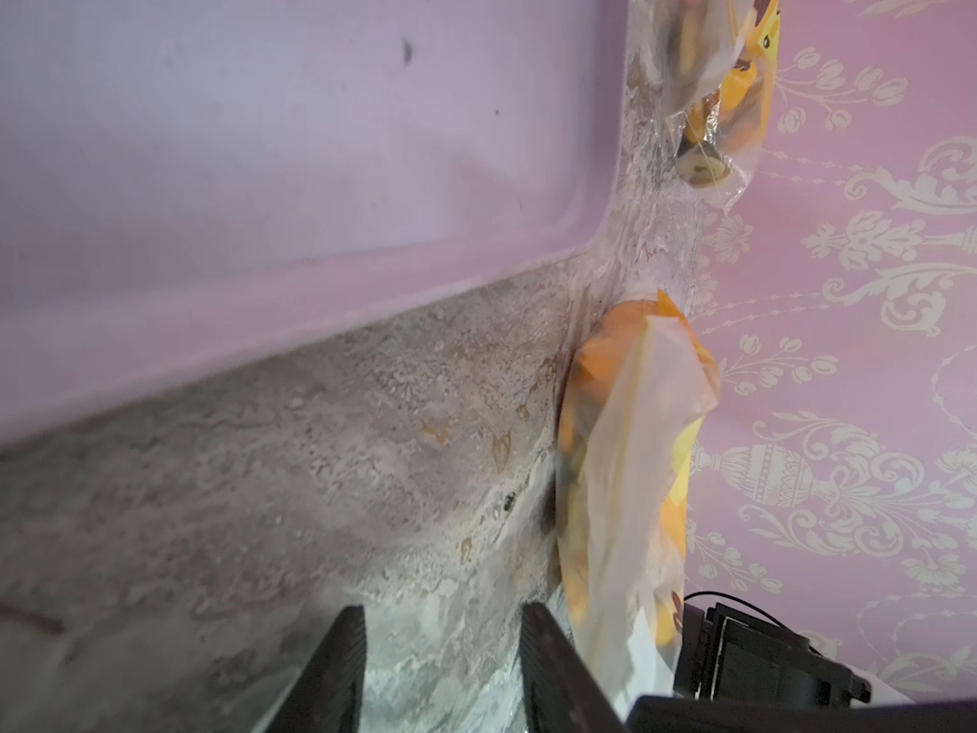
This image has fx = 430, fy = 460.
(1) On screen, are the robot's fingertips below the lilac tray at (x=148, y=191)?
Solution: Yes.
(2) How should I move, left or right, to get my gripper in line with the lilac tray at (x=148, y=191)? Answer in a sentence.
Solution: Compared with the jaws, the lilac tray at (x=148, y=191) is off to the left.
